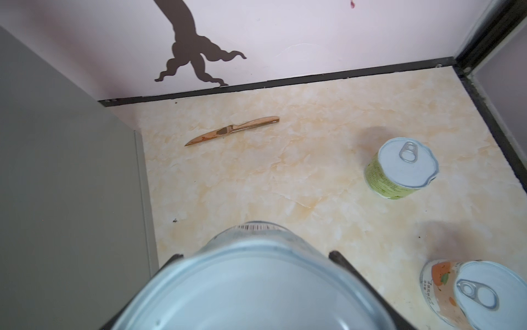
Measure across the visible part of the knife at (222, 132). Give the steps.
Real size ≈ 20.7 cm
Opposite edges: (189, 141), (278, 117)
Size in pixels = √((278 - 189)² + (141 - 117)²) = 92 px
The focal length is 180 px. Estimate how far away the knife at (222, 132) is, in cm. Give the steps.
Distance = focal length × real size / size in pixels = 180 × 20.7 / 92 = 40.5 cm
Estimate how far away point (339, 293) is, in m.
0.064
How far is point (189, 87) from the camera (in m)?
0.511
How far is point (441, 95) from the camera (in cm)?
36.3
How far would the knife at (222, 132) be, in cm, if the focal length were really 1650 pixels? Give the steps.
Distance = focal length × real size / size in pixels = 1650 × 20.7 / 92 = 371.2 cm
